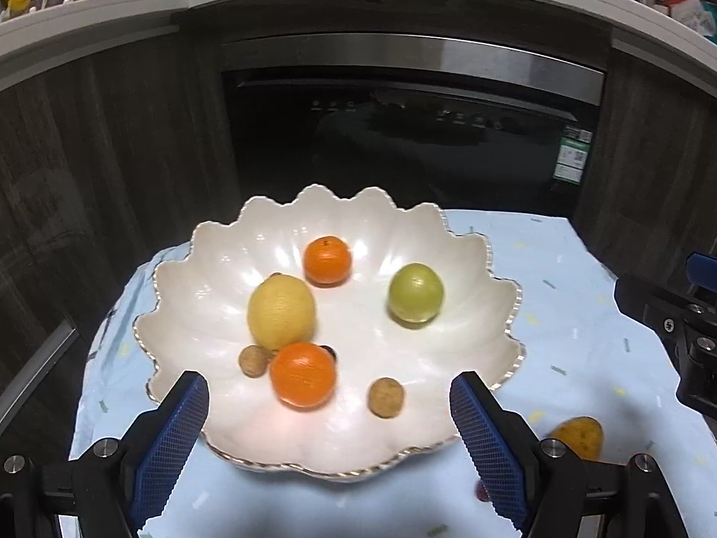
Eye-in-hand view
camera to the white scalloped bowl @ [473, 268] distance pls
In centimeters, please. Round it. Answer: 29
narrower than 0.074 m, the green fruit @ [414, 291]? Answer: yep
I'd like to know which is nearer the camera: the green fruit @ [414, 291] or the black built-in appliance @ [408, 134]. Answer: green fruit
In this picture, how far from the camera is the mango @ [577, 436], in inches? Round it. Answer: 7
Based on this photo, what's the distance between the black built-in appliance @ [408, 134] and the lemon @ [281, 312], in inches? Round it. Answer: 14
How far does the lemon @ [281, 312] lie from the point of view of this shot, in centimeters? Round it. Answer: 25
